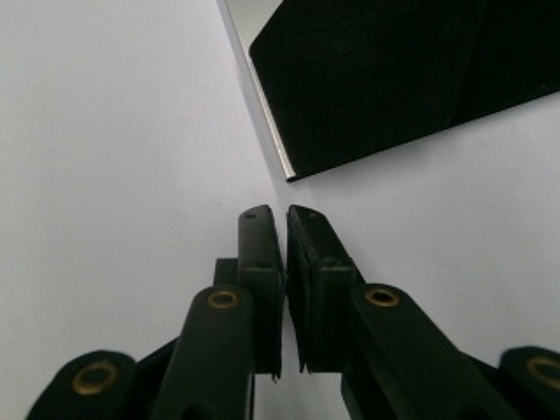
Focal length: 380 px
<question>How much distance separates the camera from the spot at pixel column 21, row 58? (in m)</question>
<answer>Roughly 0.144 m.</answer>
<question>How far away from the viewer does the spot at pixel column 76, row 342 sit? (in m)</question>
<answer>Roughly 0.107 m.</answer>
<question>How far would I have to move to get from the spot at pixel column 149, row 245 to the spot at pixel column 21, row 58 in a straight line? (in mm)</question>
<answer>Roughly 102 mm.</answer>
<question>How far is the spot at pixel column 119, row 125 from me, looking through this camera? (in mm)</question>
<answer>Roughly 132 mm.</answer>
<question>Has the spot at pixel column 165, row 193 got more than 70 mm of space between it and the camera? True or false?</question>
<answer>True.</answer>
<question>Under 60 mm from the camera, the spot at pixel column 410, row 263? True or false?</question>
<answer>False.</answer>
